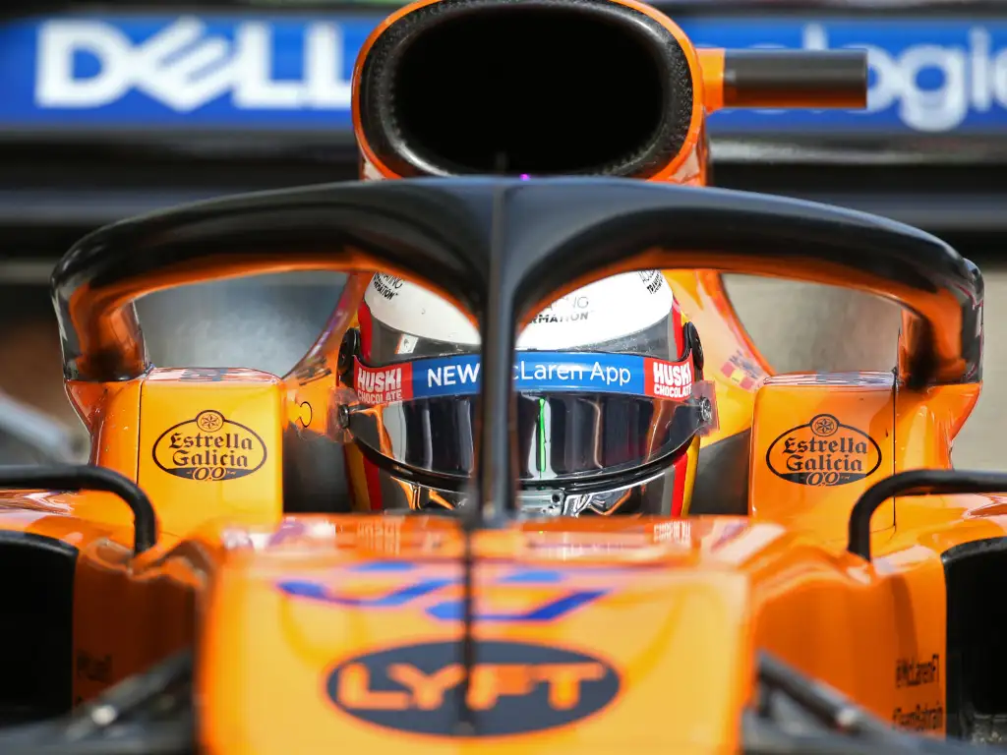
How far is the dark tinted visor located at x=549, y=413 from where the picture was taken (feet)? Answer: 5.4
Next: overall length of the dark tinted visor located at x=549, y=413. Measure in feet. Answer: 0.9
Distance of the sponsor sticker on helmet located at x=529, y=376 from the lens (feet)? Answer: 5.4
